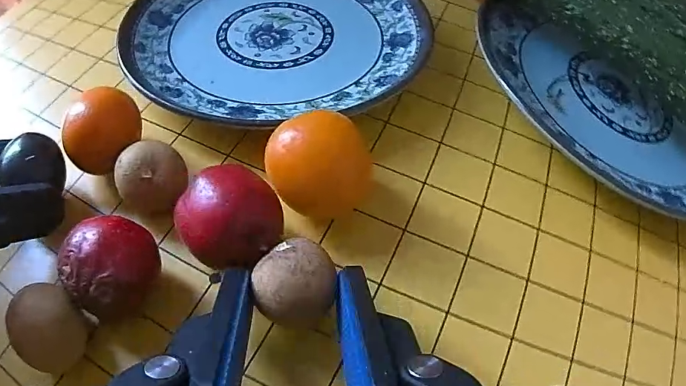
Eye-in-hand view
Q1. If I flick the red fruit seen at 227,215 sideways toward whichever left-or-right border of the image is closest, does it go left or right?
A1. Left

Q2. Suppose another picture is butted against this photo's left edge. Is the red fruit seen at 227,215 nearer that shared border than the opposite edge?
A2. Yes

